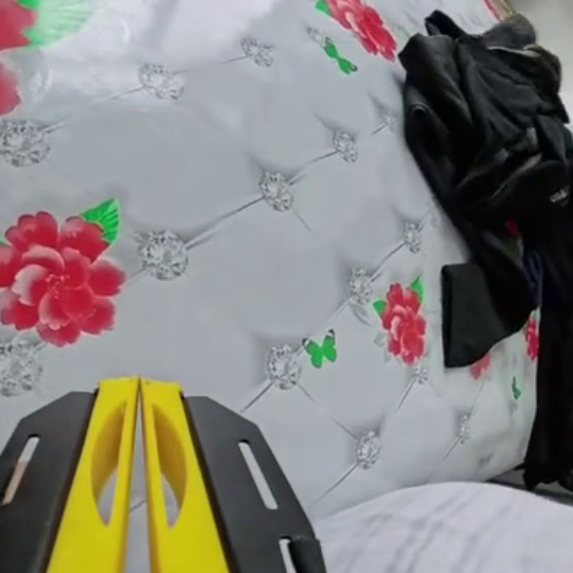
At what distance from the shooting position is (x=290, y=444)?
0.311 m

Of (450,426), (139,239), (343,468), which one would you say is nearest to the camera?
(139,239)

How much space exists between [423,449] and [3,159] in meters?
0.481

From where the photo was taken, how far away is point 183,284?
0.276 m

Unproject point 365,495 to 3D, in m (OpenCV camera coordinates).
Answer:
(0.086, 0.192, 0.362)

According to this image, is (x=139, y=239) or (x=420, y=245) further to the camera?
(x=420, y=245)

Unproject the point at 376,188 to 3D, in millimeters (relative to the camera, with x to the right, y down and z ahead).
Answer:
(101, -107, 454)

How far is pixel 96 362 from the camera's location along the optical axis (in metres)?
0.224

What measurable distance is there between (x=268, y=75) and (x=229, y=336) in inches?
10.18

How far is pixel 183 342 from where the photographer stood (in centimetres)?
26.7

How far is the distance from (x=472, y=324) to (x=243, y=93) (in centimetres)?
38.9

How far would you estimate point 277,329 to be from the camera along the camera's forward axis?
0.324 m

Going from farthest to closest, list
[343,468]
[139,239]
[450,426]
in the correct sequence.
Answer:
1. [450,426]
2. [343,468]
3. [139,239]

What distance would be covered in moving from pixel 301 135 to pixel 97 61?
0.193 meters

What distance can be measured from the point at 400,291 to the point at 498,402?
312mm

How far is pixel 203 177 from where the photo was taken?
1.004 feet

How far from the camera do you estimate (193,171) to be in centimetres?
30.1

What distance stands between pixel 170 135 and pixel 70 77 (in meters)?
0.086

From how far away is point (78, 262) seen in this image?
0.758ft

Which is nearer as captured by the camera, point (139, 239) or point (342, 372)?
point (139, 239)

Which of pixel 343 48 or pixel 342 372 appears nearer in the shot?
pixel 342 372

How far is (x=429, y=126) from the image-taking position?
0.518 meters

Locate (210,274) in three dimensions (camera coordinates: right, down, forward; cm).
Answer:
(-5.4, -1.0, 29.3)
